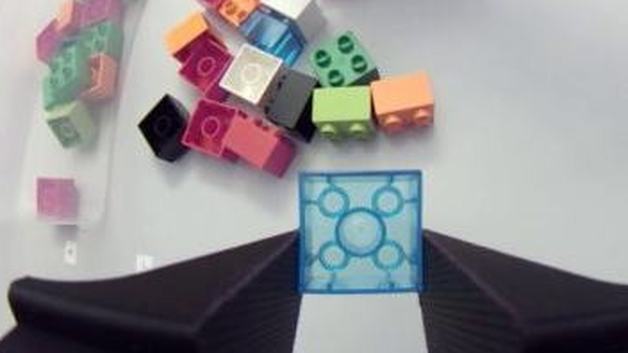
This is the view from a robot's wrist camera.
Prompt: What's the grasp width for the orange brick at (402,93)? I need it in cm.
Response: 3.0 cm

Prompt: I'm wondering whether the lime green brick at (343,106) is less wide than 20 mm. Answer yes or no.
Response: no

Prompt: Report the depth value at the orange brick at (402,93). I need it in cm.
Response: 21.1 cm

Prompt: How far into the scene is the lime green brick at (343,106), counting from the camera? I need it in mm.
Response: 215 mm

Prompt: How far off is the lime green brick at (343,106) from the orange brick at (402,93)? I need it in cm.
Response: 3.2 cm

